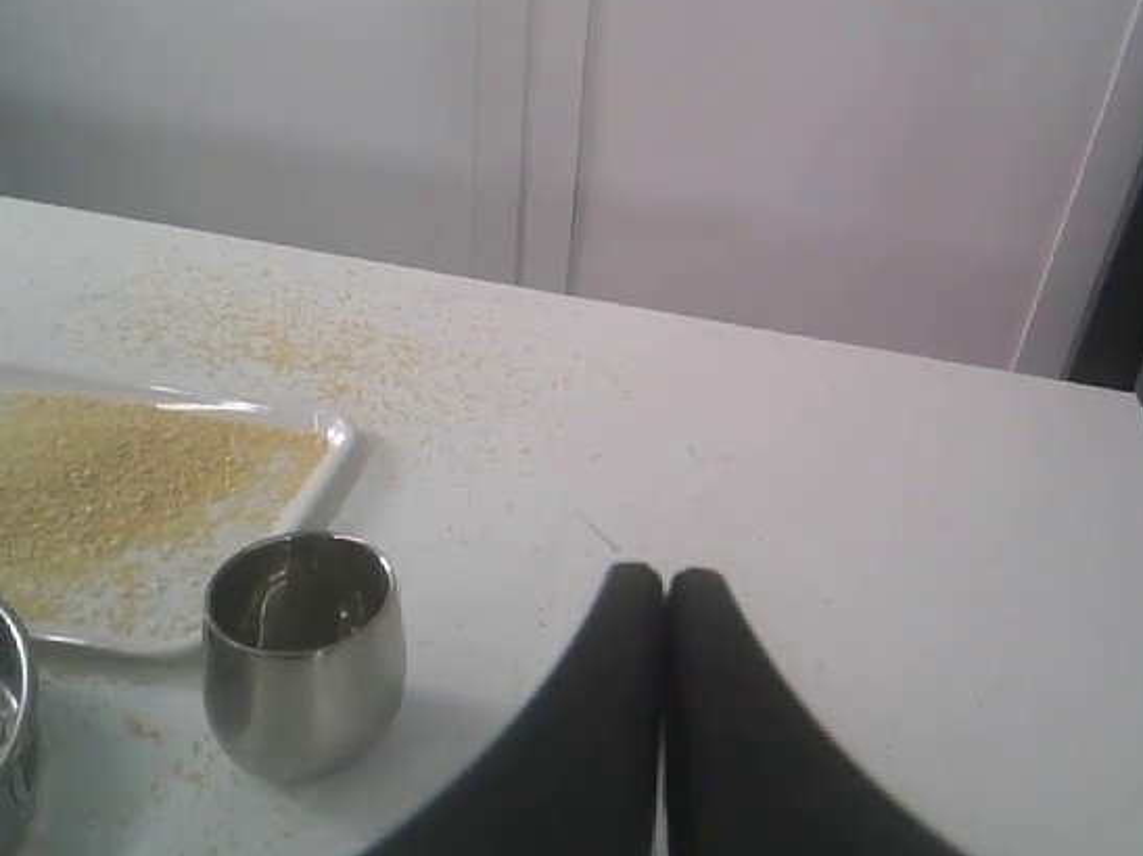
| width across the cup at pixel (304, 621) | 0.074 m. |
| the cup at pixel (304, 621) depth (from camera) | 0.428 m. |
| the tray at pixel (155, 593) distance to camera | 0.483 m. |
